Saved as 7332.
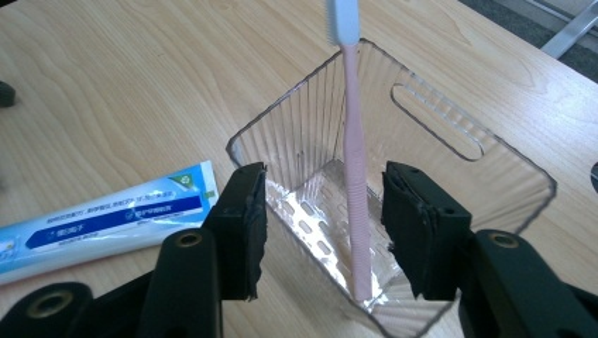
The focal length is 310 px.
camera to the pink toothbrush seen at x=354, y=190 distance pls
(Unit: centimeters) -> 16.7 centimeters
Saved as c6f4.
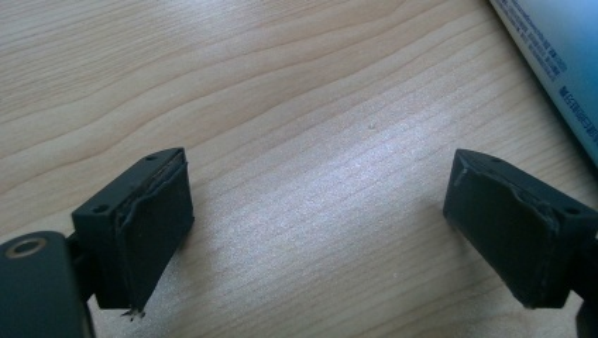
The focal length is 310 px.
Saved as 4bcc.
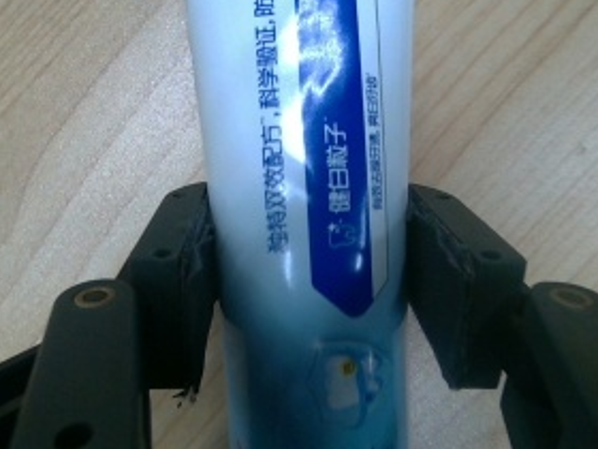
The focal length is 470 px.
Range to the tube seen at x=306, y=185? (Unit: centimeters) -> 7.5 centimeters
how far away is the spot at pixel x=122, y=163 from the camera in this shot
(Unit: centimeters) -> 10.8 centimeters
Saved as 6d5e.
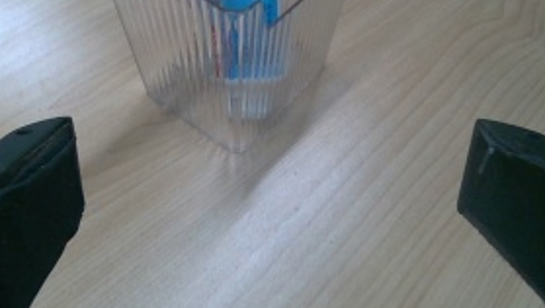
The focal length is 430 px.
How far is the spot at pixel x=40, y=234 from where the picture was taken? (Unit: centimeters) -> 7.4 centimeters
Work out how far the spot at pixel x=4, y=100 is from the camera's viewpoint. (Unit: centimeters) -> 26.3 centimeters
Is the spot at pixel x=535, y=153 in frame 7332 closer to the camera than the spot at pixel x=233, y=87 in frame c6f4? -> nope
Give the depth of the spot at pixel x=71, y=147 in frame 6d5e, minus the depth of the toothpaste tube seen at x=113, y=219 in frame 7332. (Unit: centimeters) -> -12.3 centimeters
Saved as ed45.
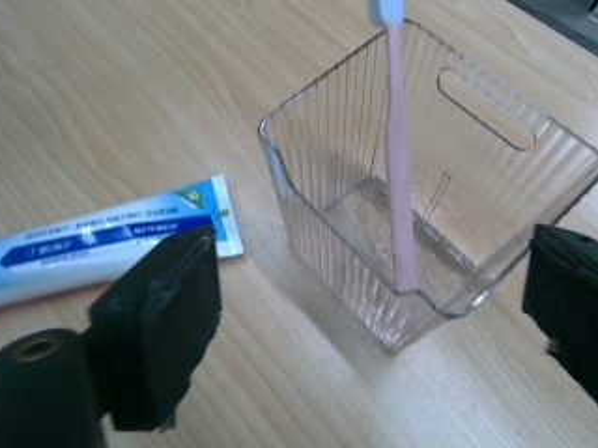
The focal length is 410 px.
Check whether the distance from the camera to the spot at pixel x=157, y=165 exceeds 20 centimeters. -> yep
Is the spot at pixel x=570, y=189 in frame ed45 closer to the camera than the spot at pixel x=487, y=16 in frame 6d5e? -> yep
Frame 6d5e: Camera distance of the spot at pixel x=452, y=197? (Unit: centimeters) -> 24.3 centimeters
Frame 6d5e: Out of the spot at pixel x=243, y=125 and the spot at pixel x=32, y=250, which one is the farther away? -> the spot at pixel x=243, y=125
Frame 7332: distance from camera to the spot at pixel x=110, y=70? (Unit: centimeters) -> 30.0 centimeters
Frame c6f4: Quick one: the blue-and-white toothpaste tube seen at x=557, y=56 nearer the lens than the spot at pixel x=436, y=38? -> yep
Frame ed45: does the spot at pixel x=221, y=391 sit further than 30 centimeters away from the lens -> nope
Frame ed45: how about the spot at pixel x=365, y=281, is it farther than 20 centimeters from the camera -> nope
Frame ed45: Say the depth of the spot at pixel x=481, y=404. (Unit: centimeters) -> 21.1 centimeters
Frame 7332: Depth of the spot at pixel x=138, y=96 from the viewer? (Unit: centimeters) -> 28.5 centimeters
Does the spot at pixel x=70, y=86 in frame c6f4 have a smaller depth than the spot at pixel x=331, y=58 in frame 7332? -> yep
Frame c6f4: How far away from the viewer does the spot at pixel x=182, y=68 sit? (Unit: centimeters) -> 12.7 centimeters
